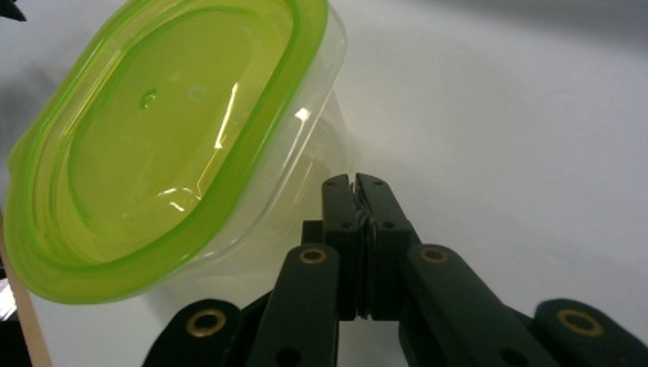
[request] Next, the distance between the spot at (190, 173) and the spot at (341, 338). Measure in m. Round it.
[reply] 0.11
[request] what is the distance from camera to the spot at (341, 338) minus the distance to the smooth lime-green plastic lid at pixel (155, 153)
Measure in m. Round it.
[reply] -0.07
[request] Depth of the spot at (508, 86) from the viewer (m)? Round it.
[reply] 0.12
